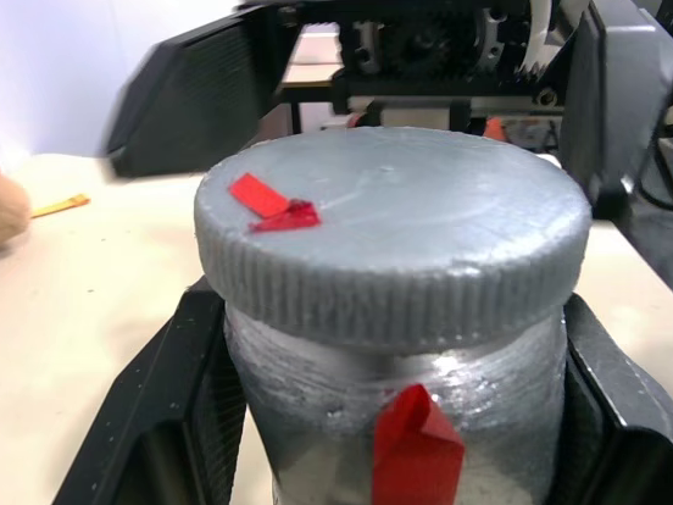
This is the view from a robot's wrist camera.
**Not the pixel distance, the real one: how far is the spot at (188,450) from the spot at (567,395)?
1: 2.0 inches 2: 3.7 inches**
1: 2.0 inches

**distance from camera to the spot at (188,450)?
1: 0.6 inches 2: 1.5 inches 3: 2.4 inches 4: 1.0 inches**
3: 2.4 inches

**The spot at (523,187) is how far from the spot at (622,154)?**
0.7 inches

**Give me the range from the camera to the spot at (470,3).
1: 9.0 inches 2: 4.4 inches**
2: 4.4 inches

**Under 2 inches from the camera, the spot at (243,190)?
1: Yes 2: No**
2: No

**In this picture, how far from the camera is the spot at (567,395)?
1: 5.9 inches 2: 3.9 inches 3: 2.6 inches**
3: 2.6 inches

**I'm wondering how far the spot at (243,190) is from the spot at (155,355).
1: 4.7 inches 2: 1.1 inches 3: 2.2 inches 4: 9.8 inches**
2: 1.1 inches

**depth from camera for the spot at (523,187)
1: 0.6 inches 2: 2.5 inches 3: 1.2 inches**
2: 2.5 inches

